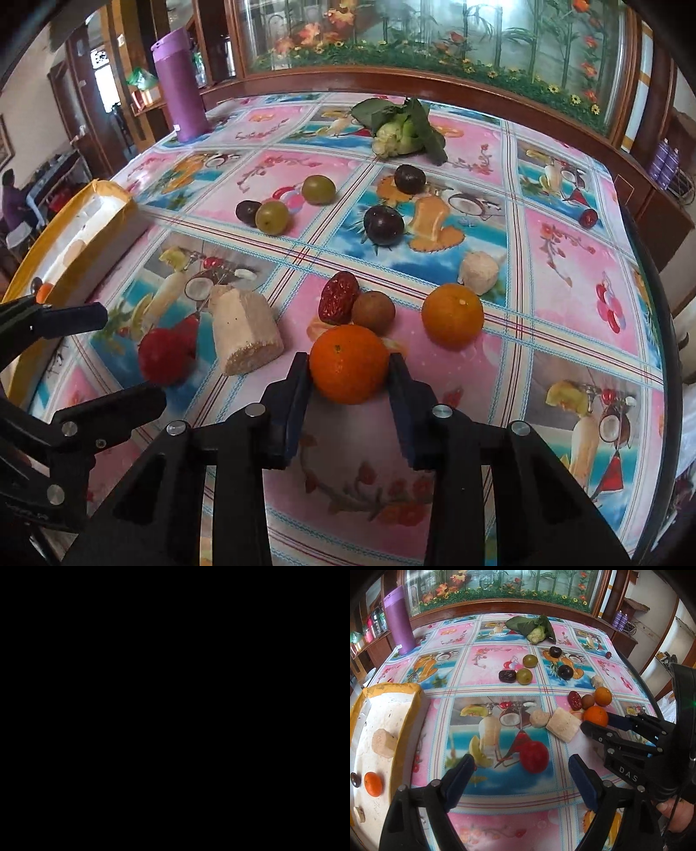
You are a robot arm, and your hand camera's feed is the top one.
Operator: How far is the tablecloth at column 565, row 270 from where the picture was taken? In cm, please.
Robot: The tablecloth at column 565, row 270 sits about 15.8 cm away.
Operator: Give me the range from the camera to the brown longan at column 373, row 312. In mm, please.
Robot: That's 125 mm.
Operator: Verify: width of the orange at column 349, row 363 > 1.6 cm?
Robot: yes
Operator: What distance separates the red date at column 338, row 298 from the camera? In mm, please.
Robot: The red date at column 338, row 298 sits about 135 mm away.
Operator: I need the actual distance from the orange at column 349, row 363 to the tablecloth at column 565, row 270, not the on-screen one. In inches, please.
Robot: That's roughly 7.3 in.
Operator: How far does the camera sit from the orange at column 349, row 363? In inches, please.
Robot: 4.0 in, roughly.
